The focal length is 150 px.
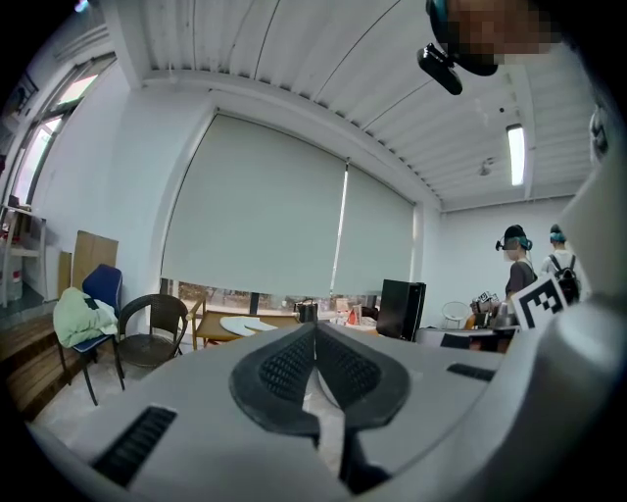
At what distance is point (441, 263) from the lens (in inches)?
110.25

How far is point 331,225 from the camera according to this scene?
174.7 cm

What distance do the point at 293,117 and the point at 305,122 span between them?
0.149 meters

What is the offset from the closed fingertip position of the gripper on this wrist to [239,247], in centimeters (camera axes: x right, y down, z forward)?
(-69.5, -8.6, 119.1)

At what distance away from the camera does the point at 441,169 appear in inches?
75.72

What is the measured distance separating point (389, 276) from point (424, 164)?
2024 millimetres

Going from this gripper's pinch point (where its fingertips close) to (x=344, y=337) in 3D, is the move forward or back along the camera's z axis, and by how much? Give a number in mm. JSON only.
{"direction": "back", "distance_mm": 26}

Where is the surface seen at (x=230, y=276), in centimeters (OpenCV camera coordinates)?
(-76.3, 23.1, 126.0)

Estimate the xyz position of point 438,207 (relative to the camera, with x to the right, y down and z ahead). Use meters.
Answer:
(2.838, -0.992, 2.699)

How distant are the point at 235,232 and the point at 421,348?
1.471m

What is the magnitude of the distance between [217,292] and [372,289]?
2.041 m

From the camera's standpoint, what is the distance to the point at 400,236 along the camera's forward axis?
7.920 feet

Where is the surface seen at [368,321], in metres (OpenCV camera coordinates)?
(0.781, 0.983, 1.892)

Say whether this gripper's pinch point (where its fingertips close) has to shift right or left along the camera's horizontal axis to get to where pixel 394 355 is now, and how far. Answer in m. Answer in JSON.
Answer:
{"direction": "right", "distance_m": 0.032}

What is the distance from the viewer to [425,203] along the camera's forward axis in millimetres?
2576

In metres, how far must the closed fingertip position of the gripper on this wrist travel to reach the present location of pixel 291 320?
1.075

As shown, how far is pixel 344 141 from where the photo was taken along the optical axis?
1.651 meters

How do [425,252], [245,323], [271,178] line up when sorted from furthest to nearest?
[425,252]
[271,178]
[245,323]

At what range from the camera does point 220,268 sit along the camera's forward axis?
1.224 meters

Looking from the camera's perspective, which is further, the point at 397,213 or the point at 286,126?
the point at 397,213

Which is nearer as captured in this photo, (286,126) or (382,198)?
(286,126)

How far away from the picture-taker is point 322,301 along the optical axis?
211.8 centimetres

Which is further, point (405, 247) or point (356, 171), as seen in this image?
point (405, 247)

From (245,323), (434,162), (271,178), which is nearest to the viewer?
(245,323)

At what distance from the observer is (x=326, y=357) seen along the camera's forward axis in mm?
93

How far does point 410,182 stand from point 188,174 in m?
3.135

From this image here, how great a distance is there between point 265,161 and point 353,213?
1241 mm
